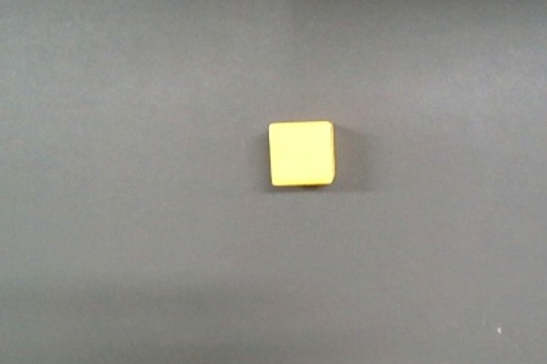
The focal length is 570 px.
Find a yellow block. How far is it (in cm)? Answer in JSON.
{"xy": [302, 155], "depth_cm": 46.6}
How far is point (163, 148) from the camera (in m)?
0.52
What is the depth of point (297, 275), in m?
0.53
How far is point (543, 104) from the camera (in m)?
0.50
